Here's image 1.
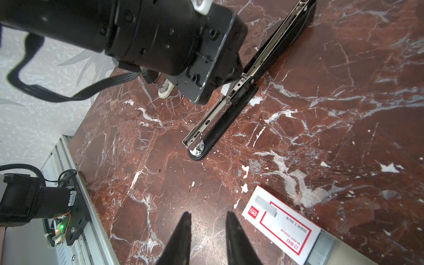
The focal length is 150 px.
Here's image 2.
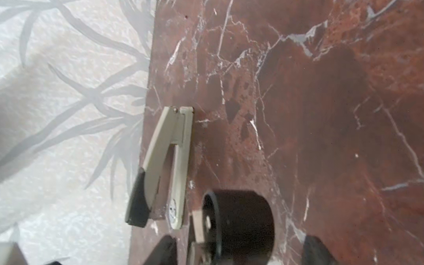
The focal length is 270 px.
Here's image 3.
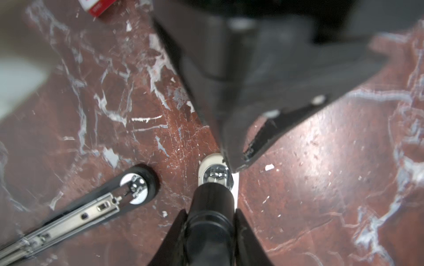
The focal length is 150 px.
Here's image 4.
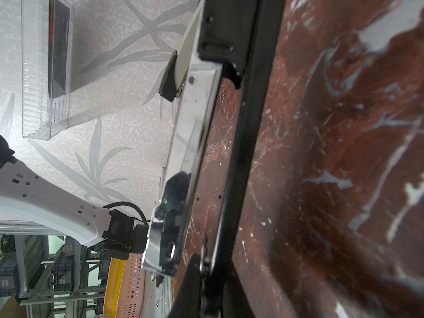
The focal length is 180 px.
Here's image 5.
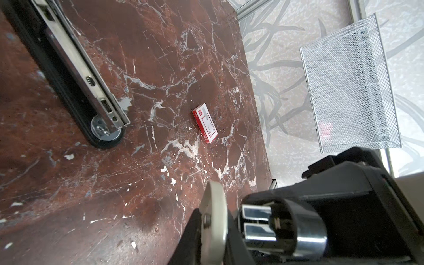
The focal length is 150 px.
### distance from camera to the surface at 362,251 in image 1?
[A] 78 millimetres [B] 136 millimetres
B

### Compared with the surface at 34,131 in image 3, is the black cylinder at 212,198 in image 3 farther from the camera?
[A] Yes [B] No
B

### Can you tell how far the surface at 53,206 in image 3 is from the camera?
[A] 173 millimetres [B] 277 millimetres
A

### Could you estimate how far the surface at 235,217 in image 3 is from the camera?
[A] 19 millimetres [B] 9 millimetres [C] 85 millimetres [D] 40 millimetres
C

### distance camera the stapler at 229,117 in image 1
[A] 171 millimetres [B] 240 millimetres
B

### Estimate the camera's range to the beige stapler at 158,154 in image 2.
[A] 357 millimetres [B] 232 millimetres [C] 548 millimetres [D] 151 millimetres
A

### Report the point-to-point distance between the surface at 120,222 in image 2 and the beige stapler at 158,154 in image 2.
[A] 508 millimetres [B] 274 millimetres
A

